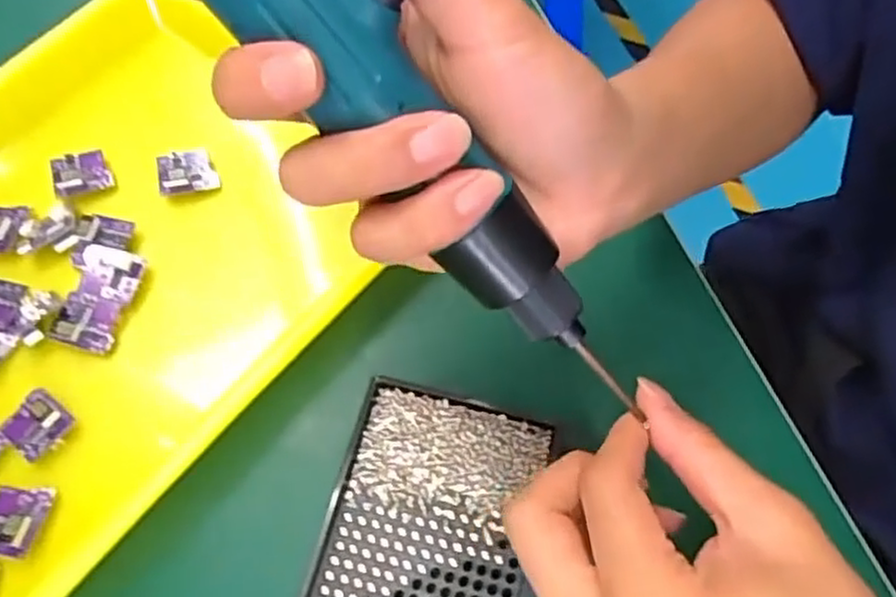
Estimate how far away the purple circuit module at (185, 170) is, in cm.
38.6
